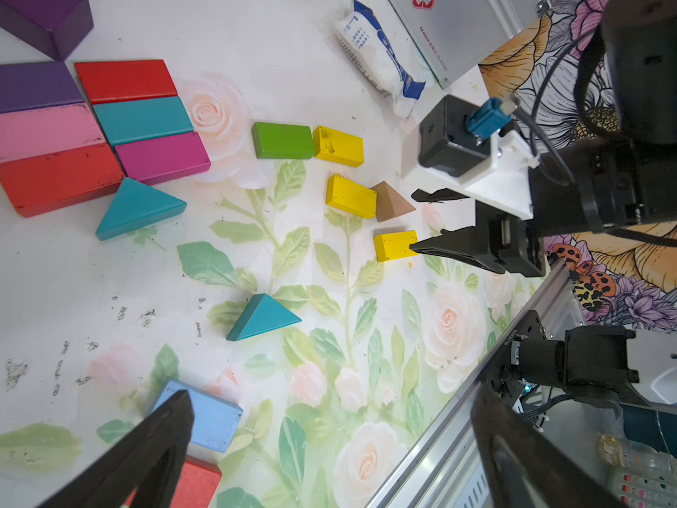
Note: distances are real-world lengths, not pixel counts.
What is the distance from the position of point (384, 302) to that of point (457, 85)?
415 millimetres

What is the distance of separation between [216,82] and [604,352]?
524 mm

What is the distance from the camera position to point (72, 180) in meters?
0.19

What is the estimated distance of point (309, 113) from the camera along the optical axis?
321mm

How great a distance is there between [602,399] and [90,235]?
0.55 metres

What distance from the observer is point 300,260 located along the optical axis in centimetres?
28.7

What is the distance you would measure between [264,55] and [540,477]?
1.195ft

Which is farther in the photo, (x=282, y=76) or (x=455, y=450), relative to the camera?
(x=455, y=450)

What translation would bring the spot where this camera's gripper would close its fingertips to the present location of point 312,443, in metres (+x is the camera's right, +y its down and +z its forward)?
(-0.024, 0.115, 0.168)

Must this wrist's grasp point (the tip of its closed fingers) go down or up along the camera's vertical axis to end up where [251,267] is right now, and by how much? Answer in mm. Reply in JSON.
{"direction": "up", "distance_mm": 37}

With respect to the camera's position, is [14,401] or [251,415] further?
[251,415]

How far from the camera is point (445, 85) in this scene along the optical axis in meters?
0.48

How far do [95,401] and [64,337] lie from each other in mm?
44

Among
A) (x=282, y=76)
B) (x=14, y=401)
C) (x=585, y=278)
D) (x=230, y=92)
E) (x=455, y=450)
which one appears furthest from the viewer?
(x=585, y=278)

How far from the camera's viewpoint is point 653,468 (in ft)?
1.70

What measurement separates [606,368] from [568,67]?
1.652 feet

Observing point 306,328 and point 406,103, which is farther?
point 406,103

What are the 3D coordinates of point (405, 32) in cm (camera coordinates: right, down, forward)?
(10.8, -33.4, 45.1)

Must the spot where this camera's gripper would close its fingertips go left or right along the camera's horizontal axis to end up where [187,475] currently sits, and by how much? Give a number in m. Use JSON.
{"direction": "left", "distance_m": 0.103}

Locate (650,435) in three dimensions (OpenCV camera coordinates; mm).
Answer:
(637, 347, 598)

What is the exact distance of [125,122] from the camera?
0.21 meters

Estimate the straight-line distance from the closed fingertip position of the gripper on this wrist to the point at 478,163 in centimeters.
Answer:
14.7

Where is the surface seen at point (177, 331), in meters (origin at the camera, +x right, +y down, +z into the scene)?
(-0.124, 0.055, 0.220)

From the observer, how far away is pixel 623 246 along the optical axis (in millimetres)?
561

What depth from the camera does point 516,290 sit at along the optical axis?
50.9cm

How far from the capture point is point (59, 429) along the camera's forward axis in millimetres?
178

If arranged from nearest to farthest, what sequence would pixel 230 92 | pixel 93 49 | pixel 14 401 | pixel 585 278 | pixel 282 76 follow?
1. pixel 14 401
2. pixel 93 49
3. pixel 230 92
4. pixel 282 76
5. pixel 585 278
